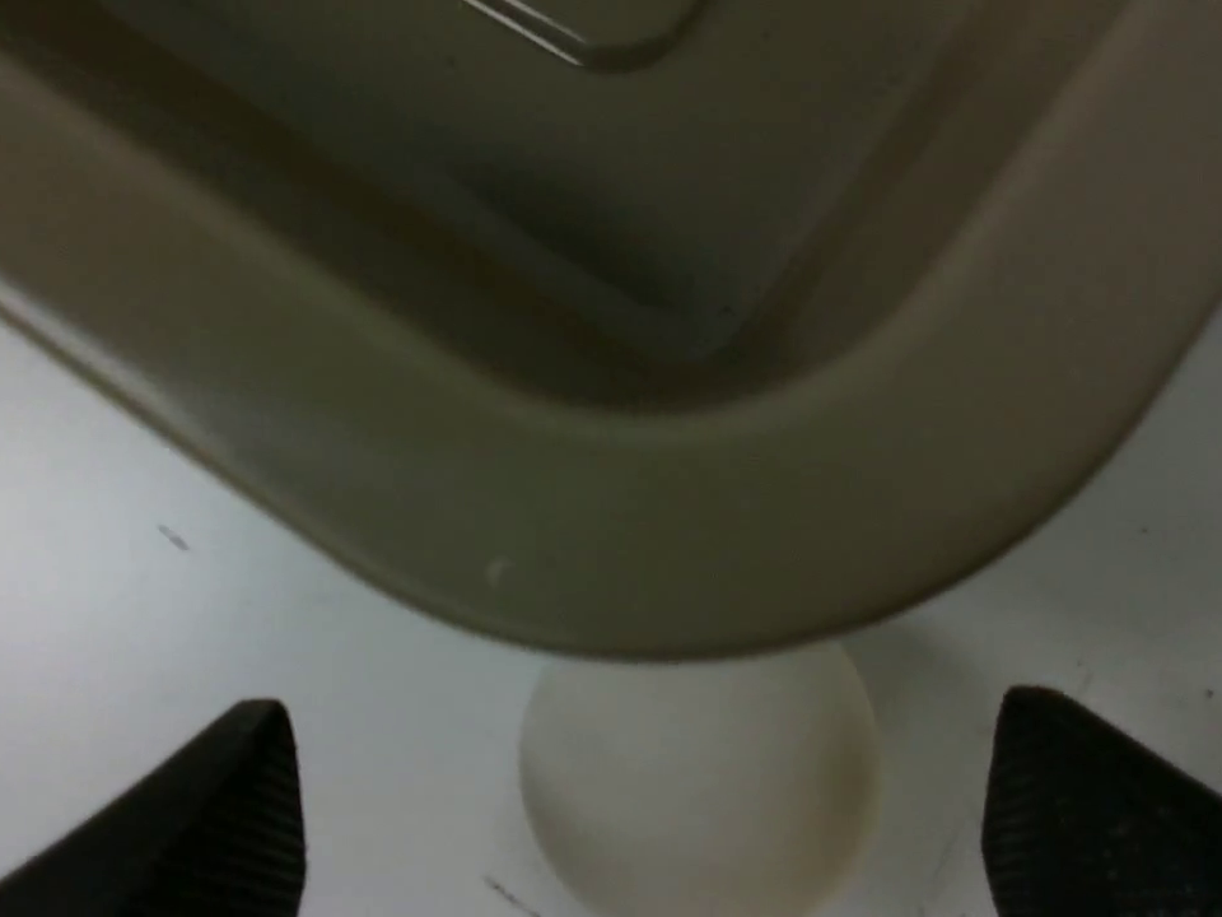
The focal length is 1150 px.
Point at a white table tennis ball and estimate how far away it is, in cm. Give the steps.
Location: (698, 766)
Opposite edges: (523, 798), (876, 776)
Apparent span = √((876 - 523)² + (798 - 776)²) = 354 px
Physical span ≈ 4.6 cm
Distance = focal length × physical span / apparent span = 1150 × 4.6 / 354 = 14.9 cm
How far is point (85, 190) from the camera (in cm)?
7.3
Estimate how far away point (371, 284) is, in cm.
7.3
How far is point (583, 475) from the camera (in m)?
0.07
